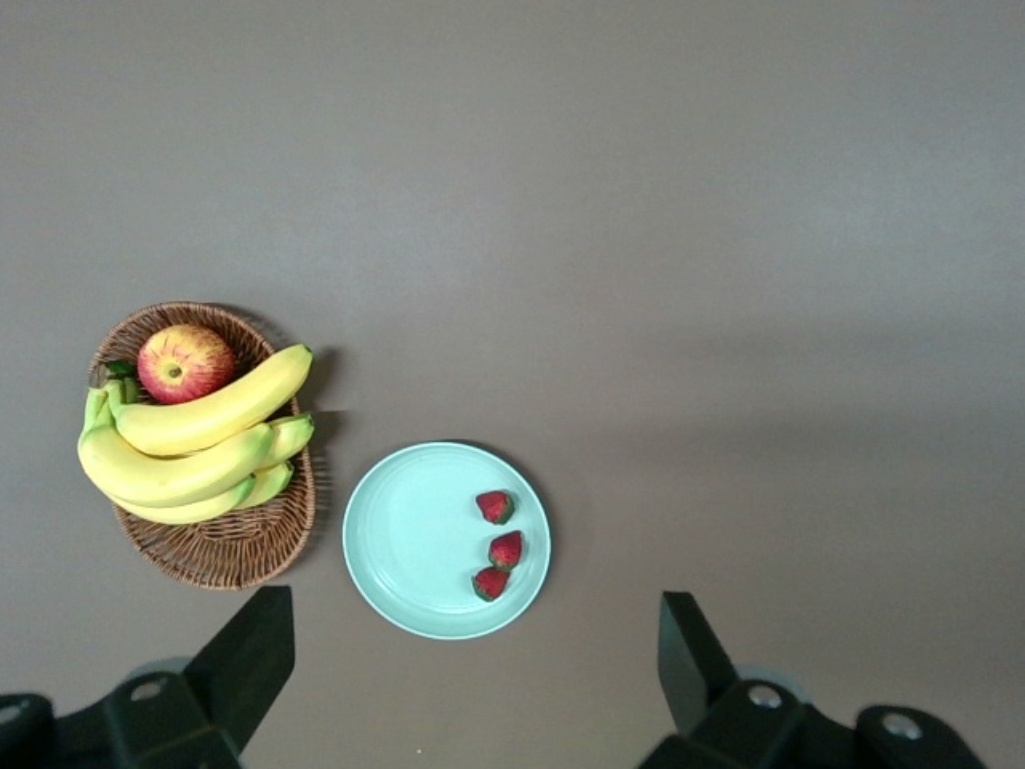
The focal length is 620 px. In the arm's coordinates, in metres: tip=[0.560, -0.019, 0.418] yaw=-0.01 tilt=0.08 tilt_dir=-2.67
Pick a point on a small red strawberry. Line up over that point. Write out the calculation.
Small red strawberry: at (497, 505)
Going straight down, the gripper lands at: (538, 401)
Error right in the picture ~ -0.040 m
Error up in the picture ~ -0.094 m
Picture right, in the arm's axes = (cos(yaw), sin(yaw)) = (cos(-0.01), sin(-0.01)) = (1.000, -0.010)
Picture up, in the arm's axes = (-sin(yaw), cos(yaw)) = (0.010, 1.000)
Move = error right * picture right + error up * picture up = -0.040 * (1.000, -0.010) + (-0.094) * (0.010, 1.000) = (-0.041, -0.094) m
Goal = tip + move = (0.560, -0.019) + (-0.041, -0.094) = (0.519, -0.113) m
Length of the move = sqrt((-0.041)**2 + (-0.094)**2) = 0.103 m
Already lined up (within 0.02 m)? 0.103 >= 0.02, so no
